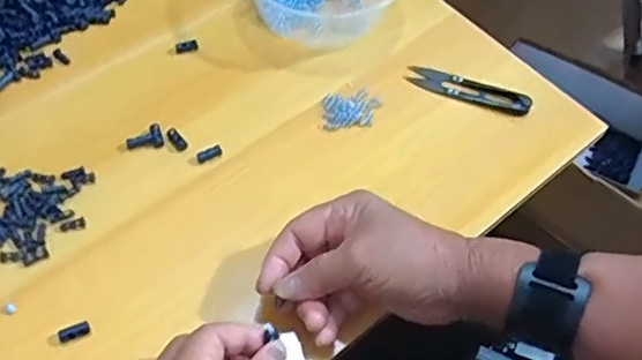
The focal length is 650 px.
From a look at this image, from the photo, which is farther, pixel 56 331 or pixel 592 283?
pixel 56 331

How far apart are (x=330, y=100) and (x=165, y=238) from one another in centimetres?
16.6

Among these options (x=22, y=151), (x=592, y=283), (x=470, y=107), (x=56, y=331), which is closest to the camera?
(x=592, y=283)

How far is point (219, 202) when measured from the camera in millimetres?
462

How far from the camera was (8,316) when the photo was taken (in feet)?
1.328

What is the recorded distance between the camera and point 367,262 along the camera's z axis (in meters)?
0.365

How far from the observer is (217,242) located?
44.4 cm

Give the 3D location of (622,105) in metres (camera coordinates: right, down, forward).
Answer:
(0.508, -0.125, 1.086)

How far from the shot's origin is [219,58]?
53.7 centimetres

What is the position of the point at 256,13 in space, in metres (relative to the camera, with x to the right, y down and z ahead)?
(-0.055, -0.144, 0.559)

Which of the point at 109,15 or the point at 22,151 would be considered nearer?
the point at 22,151

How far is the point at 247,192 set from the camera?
1.539ft

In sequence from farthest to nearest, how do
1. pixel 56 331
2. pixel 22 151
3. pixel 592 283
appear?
pixel 22 151
pixel 56 331
pixel 592 283

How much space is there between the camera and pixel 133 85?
513 mm

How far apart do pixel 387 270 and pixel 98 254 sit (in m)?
0.198

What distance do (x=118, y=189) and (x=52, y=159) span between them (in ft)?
0.180

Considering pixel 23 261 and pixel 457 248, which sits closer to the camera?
pixel 457 248

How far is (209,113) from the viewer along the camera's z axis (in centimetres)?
50.5

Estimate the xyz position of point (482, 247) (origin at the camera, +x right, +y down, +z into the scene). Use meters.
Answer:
(0.091, 0.038, 0.364)

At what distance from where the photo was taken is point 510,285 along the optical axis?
349 mm

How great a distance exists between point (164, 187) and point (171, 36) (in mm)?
150

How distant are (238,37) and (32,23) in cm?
16.8

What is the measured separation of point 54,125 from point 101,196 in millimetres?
75
